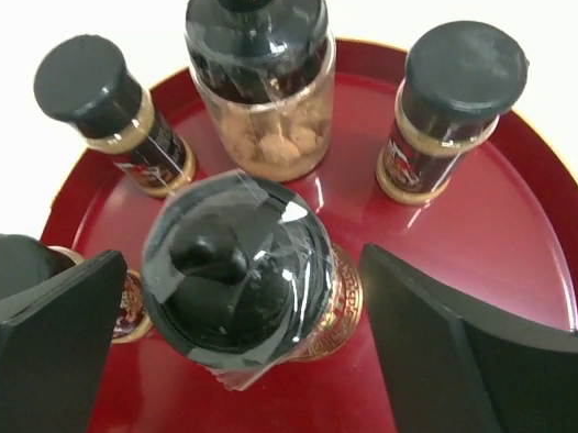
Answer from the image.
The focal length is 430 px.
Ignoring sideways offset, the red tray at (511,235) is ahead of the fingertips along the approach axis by 5.1 centimeters.
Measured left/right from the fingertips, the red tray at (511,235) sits 14.2 centimeters to the right.
